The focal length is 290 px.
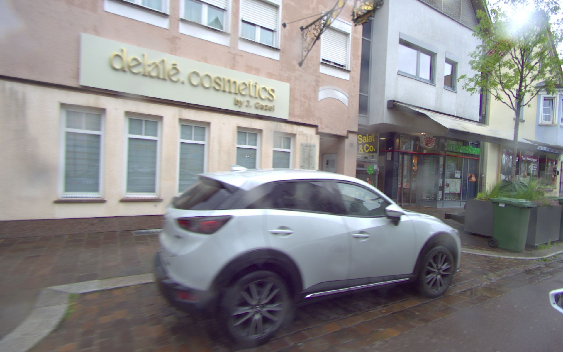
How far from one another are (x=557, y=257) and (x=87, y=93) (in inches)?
459

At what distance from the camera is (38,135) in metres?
5.53

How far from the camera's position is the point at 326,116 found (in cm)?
929

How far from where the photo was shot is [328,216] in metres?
2.94

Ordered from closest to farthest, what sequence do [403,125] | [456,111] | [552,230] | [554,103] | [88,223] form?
[88,223] → [552,230] → [403,125] → [456,111] → [554,103]

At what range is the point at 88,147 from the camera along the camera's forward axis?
241 inches

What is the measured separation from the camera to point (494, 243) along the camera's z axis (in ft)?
20.8

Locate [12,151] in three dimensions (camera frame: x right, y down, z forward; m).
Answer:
(-5.02, -0.47, 5.34)

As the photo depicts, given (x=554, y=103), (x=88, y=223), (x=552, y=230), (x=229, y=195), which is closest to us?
(x=229, y=195)

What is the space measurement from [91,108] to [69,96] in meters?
0.42

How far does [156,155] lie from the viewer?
22.2 feet

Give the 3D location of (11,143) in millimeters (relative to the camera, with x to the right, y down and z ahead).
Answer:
(-5017, -611, 5331)

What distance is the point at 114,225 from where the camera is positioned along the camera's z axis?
6224 mm

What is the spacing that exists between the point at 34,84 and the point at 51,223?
8.39 feet

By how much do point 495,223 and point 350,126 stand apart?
197 inches

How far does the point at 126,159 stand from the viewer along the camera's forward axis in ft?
21.4

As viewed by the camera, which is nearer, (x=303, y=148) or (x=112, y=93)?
(x=112, y=93)

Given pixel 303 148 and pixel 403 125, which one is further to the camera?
pixel 403 125

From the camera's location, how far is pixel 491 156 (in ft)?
46.1

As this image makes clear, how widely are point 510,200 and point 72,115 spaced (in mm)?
9295

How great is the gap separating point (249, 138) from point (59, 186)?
14.6ft

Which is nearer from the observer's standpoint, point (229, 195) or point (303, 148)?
point (229, 195)

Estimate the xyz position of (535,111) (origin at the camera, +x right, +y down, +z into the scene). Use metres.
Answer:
(14.21, -3.64, 16.31)
